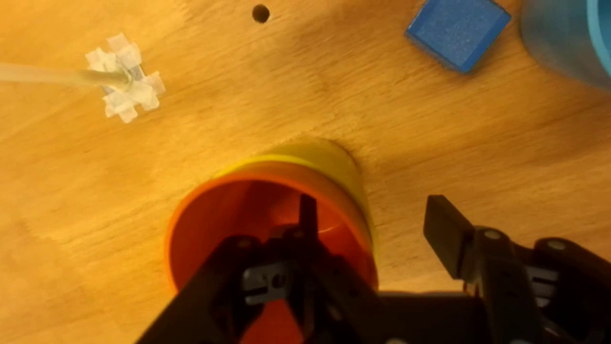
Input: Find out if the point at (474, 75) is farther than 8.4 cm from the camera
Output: Yep
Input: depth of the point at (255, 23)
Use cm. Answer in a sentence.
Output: The distance between the camera and the point at (255, 23) comes out to 19.8 cm.
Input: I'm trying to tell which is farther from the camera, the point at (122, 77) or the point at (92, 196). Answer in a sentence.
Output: When the point at (122, 77) and the point at (92, 196) are compared by camera distance, the farther is the point at (92, 196).
